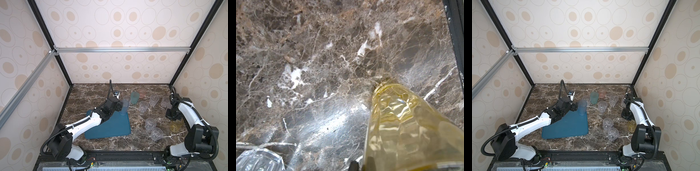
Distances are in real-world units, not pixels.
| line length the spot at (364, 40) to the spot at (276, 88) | 5 in |
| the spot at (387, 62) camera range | 7 in |
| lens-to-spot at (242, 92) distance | 7 in |
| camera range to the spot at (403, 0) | 6 in |
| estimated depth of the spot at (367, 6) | 6 in |
